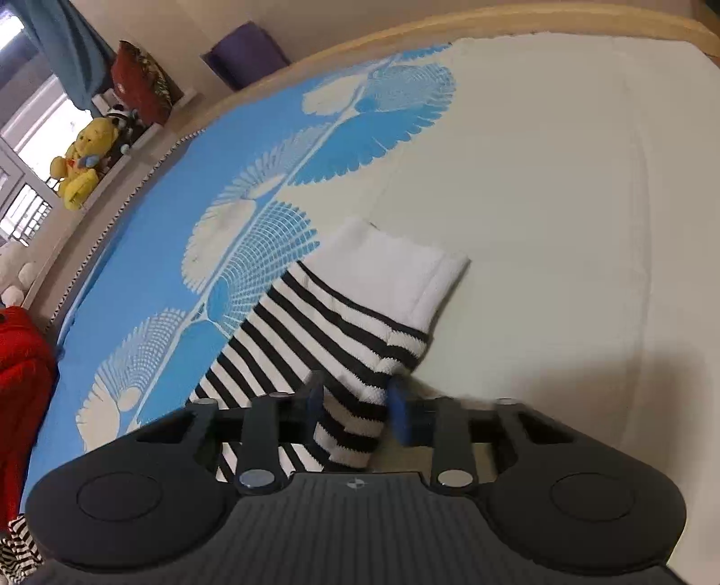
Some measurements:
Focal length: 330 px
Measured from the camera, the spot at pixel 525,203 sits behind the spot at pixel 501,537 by fifteen centimetres.
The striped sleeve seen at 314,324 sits twenty centimetres from the camera.
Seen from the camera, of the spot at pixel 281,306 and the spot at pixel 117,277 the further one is the spot at pixel 117,277.
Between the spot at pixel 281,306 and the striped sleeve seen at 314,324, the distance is three centimetres.
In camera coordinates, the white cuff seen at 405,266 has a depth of twenty centimetres.
